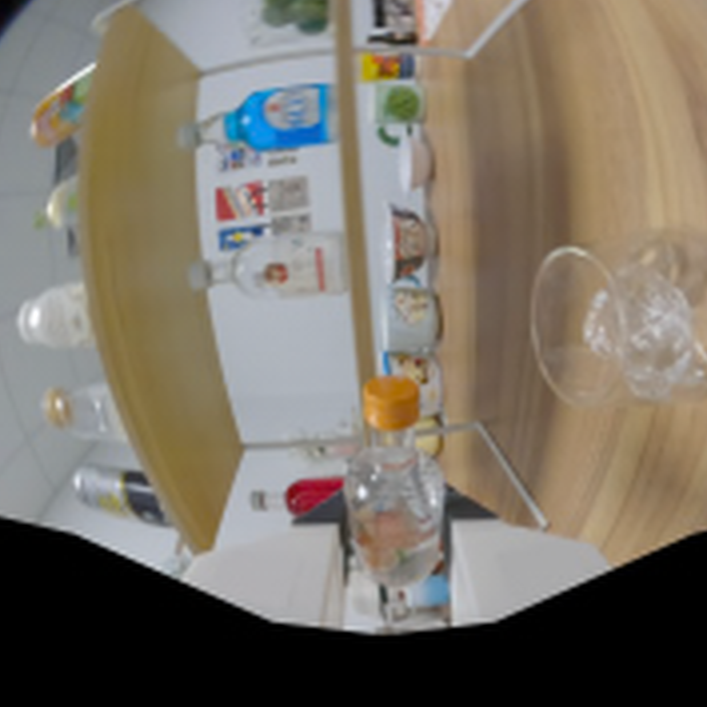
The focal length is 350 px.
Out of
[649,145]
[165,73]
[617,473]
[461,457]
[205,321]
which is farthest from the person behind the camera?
[461,457]

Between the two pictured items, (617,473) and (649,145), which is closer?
(649,145)

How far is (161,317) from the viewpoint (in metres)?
0.261

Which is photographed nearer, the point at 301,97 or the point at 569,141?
the point at 301,97

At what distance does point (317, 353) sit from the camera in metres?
2.160

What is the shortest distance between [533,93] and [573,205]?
10.8 cm

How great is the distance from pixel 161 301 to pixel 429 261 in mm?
502

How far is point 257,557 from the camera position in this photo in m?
0.079

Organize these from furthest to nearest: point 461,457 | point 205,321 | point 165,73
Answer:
1. point 461,457
2. point 205,321
3. point 165,73

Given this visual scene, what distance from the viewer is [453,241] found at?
47.9 centimetres

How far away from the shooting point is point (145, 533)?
1279 mm

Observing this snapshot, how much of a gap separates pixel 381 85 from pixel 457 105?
0.669 ft

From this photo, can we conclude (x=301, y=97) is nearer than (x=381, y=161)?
Yes

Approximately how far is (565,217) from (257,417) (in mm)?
2002

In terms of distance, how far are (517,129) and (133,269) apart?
0.338 m

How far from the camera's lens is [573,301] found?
13.9cm

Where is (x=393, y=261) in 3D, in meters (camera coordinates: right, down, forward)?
(0.063, -0.147, 0.545)

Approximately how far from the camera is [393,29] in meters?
0.434

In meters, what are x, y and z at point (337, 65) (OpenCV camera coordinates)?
(-0.012, -0.145, 0.132)

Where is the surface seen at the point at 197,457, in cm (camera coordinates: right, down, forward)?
(-15.0, 10.2, 30.2)

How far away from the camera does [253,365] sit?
2.180m

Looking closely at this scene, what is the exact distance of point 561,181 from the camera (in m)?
0.198

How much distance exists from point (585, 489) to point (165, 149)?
1.476 feet
